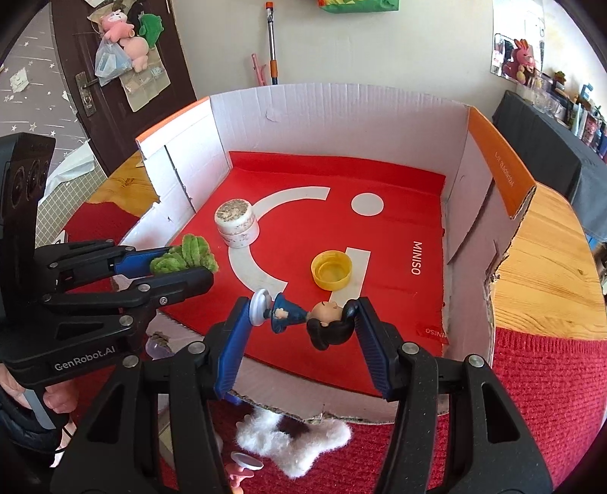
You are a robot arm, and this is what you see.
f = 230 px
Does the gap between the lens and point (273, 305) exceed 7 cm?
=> Yes
